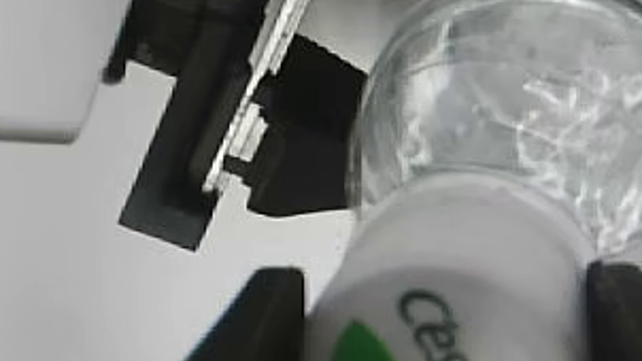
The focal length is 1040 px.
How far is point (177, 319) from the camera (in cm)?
33.2
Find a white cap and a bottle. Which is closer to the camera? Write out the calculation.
White cap: at (447, 336), depth ≈ 10.2 cm
Bottle: at (532, 134), depth ≈ 14.6 cm
Compare the depths: 10.2 < 14.6
Answer: white cap
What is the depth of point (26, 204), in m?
0.33
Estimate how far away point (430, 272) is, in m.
0.10
